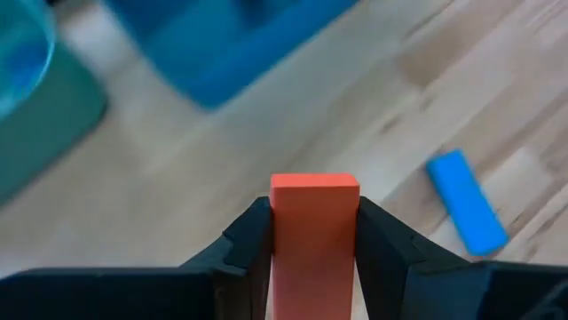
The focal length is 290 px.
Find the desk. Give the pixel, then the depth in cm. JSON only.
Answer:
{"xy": [374, 107], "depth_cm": 24.2}

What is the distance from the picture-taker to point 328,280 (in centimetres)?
10.0

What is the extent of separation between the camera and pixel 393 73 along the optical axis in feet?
0.815

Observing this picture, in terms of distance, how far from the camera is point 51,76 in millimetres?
161

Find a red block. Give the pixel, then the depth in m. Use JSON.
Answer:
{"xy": [313, 222], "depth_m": 0.095}

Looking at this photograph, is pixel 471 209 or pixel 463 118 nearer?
pixel 471 209

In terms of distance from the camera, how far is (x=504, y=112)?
24.2 centimetres

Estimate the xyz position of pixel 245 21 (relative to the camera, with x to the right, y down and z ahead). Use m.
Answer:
(-0.036, -0.126, 0.256)

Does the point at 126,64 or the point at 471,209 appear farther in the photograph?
the point at 126,64

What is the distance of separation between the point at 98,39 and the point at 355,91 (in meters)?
0.230

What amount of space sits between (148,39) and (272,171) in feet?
0.530

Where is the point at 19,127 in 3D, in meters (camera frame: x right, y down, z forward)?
(-0.157, -0.021, 0.168)

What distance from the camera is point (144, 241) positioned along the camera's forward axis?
218mm

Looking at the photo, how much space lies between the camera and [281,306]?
0.328 feet

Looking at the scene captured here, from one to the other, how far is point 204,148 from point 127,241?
91 millimetres

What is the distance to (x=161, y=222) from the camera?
8.70 inches

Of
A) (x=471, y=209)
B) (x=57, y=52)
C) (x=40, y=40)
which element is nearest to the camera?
(x=57, y=52)

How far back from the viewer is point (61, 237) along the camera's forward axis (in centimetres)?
21.8

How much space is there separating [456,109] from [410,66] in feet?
0.177
